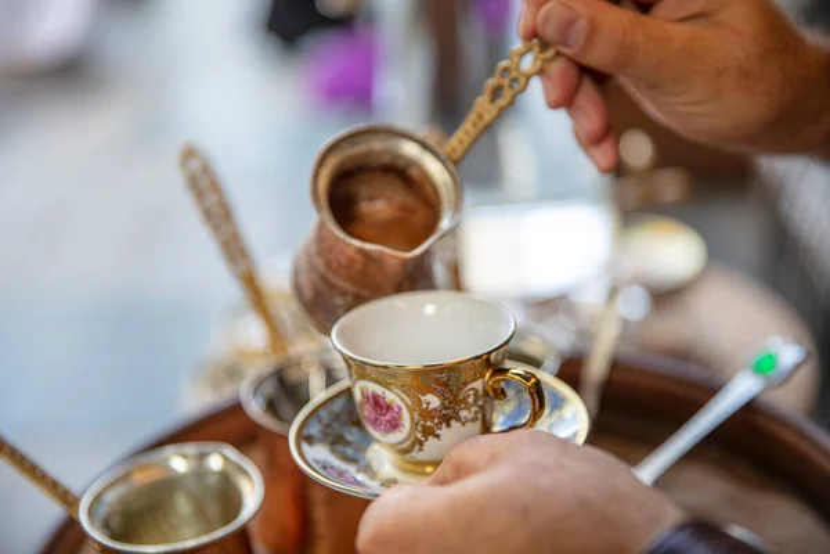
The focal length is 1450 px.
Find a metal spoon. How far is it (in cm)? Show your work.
Position in the image: (725, 405)
Endpoints: (638, 478), (797, 344)
Size in pixels = √((797 - 638)² + (478 - 344)²) = 208 px
True size ≈ 9.4 cm
Depth = focal length · true size / size in pixels = 1450 · 9.4 / 208 = 65.5 cm
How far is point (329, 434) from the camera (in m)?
0.554
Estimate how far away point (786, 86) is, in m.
0.671
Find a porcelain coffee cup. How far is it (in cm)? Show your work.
Position in the image: (428, 371)
Endpoints: (347, 366), (538, 380)
Size in pixels = √((538 - 347)² + (380 - 366)²) = 192 px
True size ≈ 7.0 cm
Depth = focal length · true size / size in pixels = 1450 · 7.0 / 192 = 52.9 cm
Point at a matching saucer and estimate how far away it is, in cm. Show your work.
Position in the image: (370, 464)
Endpoints: (292, 453), (583, 406)
Size in pixels = √((583 - 292)² + (453 - 406)²) = 295 px
True size ≈ 11.1 cm
Depth = focal length · true size / size in pixels = 1450 · 11.1 / 295 = 54.6 cm
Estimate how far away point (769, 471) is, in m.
0.669
